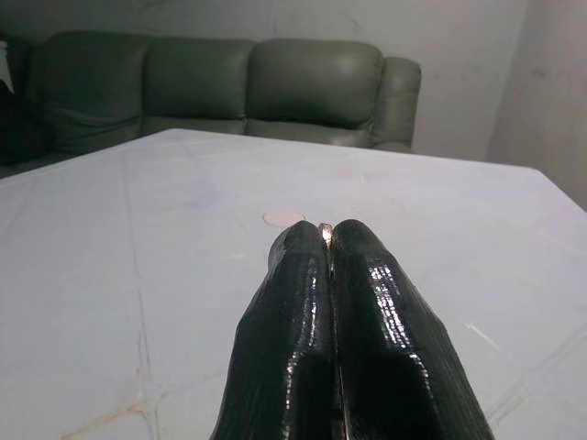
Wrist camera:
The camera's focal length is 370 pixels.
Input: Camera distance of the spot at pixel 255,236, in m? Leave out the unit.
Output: 0.363
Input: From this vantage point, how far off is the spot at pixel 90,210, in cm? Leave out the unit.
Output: 40.2
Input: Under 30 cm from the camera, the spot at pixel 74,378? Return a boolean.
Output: True
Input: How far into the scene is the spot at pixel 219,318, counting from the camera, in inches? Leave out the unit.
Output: 9.9
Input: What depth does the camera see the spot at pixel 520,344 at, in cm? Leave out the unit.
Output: 24.3
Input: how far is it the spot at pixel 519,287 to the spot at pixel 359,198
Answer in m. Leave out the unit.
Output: 0.212
